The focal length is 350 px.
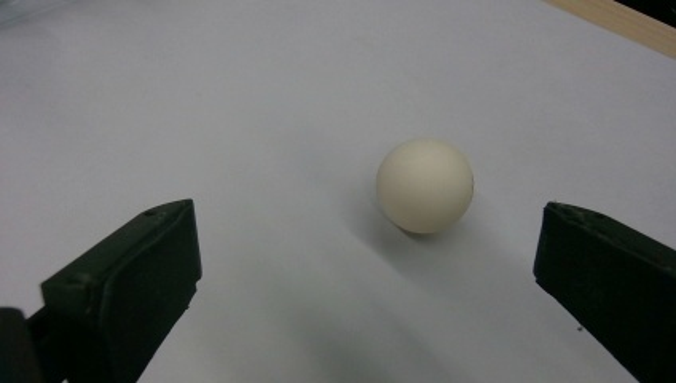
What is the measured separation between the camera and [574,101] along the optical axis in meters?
0.20

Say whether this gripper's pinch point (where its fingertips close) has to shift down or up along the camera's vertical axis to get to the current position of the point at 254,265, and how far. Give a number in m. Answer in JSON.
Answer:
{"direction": "down", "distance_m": 0.025}

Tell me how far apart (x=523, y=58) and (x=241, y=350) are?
0.23m

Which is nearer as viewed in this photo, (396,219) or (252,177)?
(396,219)

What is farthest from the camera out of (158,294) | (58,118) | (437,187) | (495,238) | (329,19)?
(329,19)

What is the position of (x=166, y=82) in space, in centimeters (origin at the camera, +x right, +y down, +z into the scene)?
(-9.6, -6.1, 19.4)

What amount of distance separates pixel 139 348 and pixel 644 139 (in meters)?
0.25

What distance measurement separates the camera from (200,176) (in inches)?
6.48

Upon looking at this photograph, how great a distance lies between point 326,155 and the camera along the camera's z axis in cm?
17.4

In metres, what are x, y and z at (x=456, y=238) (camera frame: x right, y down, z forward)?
(0.053, 0.021, 0.155)

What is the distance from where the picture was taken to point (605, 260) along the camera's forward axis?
0.07 meters

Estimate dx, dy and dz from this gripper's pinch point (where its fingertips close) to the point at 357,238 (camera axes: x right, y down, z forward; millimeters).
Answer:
(0, 14, 40)

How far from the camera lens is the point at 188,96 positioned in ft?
0.62

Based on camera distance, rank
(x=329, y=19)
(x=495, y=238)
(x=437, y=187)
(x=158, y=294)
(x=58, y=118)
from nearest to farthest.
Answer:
(x=158, y=294) < (x=437, y=187) < (x=495, y=238) < (x=58, y=118) < (x=329, y=19)

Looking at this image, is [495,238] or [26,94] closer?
[495,238]

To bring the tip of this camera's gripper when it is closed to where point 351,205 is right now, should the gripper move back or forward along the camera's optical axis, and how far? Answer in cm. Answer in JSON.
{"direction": "forward", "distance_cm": 4.9}

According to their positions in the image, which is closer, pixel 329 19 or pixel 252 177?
pixel 252 177

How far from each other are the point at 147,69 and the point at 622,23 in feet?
1.17

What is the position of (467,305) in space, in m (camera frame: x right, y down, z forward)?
(0.053, 0.047, 0.140)

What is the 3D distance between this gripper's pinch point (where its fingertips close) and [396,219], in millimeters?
35

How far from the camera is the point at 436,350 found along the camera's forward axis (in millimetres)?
131

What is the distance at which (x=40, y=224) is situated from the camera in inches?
5.84

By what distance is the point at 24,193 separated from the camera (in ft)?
0.51

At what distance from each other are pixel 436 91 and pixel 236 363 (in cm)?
17.0

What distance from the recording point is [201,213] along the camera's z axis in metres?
0.15

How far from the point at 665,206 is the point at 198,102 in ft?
0.80

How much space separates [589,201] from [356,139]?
11.8 cm
